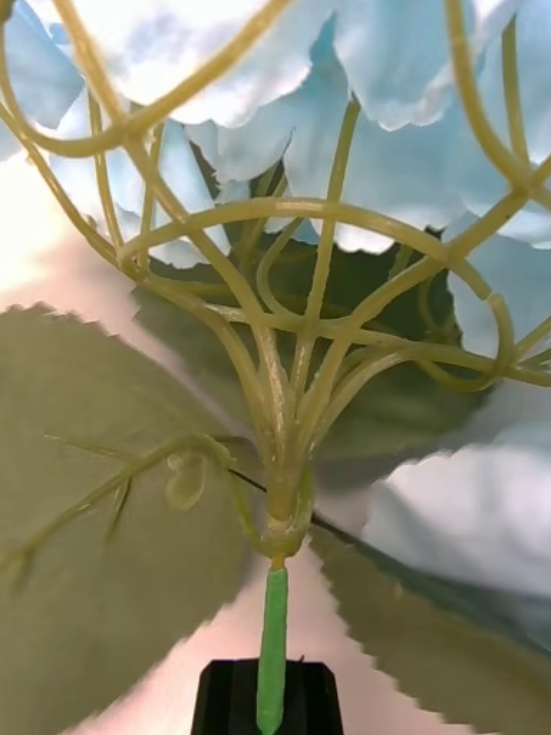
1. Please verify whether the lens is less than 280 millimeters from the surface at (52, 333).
Yes.
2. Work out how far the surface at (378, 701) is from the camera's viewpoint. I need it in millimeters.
133 millimeters.
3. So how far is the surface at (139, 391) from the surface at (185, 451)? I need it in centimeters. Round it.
2 centimeters.
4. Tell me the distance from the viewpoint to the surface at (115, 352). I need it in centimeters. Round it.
14 centimeters.
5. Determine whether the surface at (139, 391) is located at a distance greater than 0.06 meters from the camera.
Yes.
